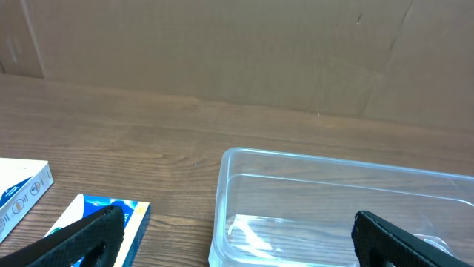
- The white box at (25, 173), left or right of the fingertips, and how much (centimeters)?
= left: 24.1
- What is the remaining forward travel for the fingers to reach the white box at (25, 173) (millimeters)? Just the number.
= 152
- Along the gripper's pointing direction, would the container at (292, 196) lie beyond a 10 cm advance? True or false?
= True
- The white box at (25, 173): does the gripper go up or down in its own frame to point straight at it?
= down
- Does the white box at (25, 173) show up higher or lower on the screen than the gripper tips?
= Higher
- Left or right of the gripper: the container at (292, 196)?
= right
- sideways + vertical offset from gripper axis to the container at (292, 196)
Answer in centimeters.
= right: 6.8 / down: 12.8
